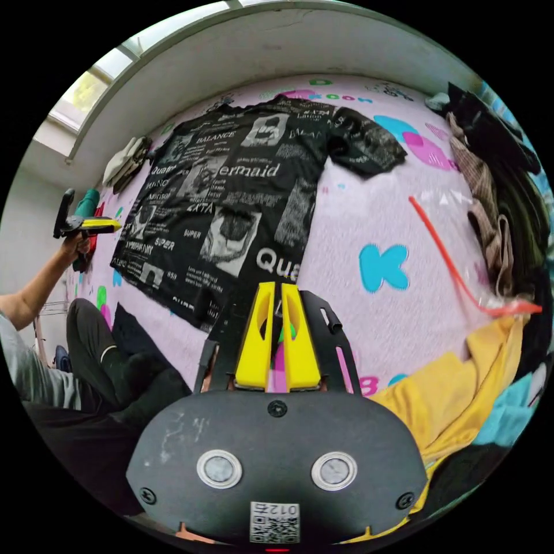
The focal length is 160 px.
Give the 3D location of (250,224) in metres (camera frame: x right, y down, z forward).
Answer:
(-0.047, -0.103, 0.279)

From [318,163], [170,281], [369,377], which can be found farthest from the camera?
[170,281]

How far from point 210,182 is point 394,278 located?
421mm

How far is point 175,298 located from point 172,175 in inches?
14.59

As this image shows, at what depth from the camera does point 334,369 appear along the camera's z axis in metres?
0.062

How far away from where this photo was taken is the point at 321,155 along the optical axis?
263 millimetres

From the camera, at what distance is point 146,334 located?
0.307 meters

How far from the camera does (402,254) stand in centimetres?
21.9

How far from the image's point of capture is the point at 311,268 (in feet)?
0.818

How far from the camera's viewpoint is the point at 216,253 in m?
0.288

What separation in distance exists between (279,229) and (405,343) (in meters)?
0.285

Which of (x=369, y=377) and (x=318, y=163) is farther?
(x=318, y=163)

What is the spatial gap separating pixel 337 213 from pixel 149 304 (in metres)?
0.456

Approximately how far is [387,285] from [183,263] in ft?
1.254

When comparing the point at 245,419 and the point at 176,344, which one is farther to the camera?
the point at 176,344

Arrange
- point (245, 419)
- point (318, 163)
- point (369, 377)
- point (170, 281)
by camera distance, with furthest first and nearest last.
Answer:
point (170, 281), point (318, 163), point (369, 377), point (245, 419)

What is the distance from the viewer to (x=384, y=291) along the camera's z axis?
22.2 cm

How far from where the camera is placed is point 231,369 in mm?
61

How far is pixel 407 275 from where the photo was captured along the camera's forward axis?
0.215 m

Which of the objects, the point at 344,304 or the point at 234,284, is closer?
the point at 344,304

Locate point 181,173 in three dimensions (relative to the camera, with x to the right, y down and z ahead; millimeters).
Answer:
(-268, -304, 349)

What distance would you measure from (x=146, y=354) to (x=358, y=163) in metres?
0.588

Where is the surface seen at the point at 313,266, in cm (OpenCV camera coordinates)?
(5.8, -2.4, 24.9)
